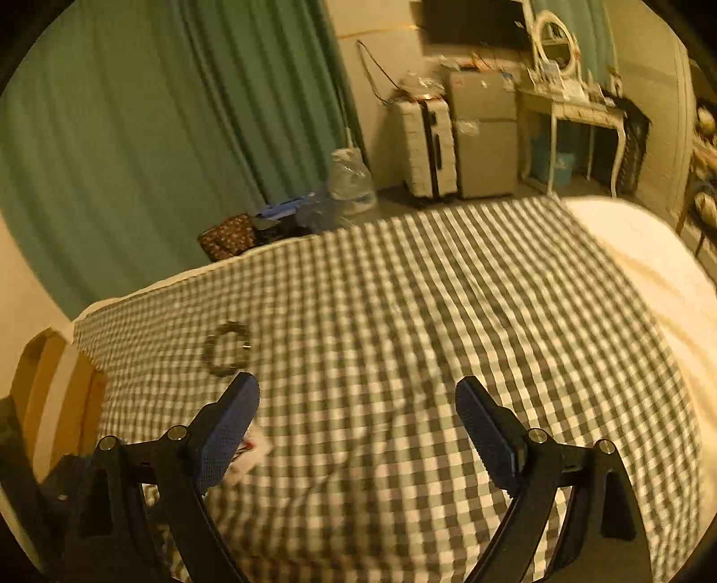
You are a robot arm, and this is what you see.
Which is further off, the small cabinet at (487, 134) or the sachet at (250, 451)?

the small cabinet

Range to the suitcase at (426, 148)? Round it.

approx. 50 in

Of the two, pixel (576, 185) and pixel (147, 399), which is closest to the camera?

pixel (147, 399)

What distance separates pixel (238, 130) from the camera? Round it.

approx. 59 in

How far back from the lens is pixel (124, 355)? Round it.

approx. 13 in

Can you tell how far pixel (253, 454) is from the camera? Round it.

approx. 8 in

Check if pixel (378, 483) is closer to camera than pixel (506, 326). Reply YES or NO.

YES

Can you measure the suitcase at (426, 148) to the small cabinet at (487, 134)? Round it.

approx. 14 in

